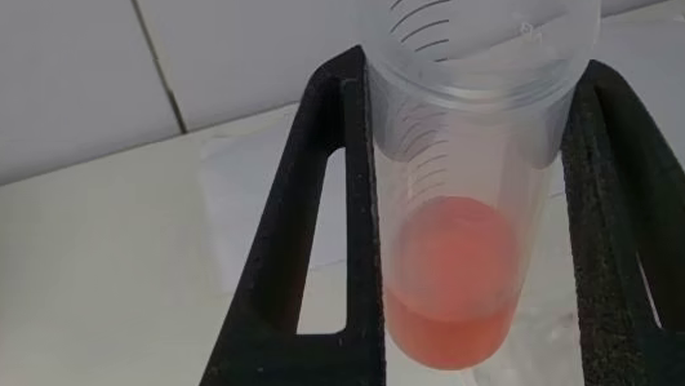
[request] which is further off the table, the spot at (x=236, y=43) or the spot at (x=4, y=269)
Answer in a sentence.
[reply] The spot at (x=236, y=43) is higher.
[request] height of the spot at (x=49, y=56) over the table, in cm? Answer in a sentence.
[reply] It's 7.2 centimetres up.
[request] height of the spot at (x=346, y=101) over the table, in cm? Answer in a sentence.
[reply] It's 25.4 centimetres up.
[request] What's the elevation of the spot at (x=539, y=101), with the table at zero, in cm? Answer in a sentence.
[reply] It's 26.0 centimetres up.
